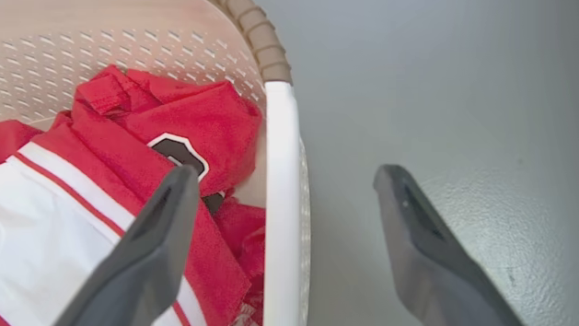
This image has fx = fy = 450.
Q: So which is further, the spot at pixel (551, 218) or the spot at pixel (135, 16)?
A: The spot at pixel (551, 218)
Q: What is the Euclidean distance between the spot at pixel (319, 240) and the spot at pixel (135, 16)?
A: ~6.5 inches
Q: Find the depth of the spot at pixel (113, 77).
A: ~9.7 inches
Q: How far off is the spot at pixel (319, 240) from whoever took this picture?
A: ~11.0 inches
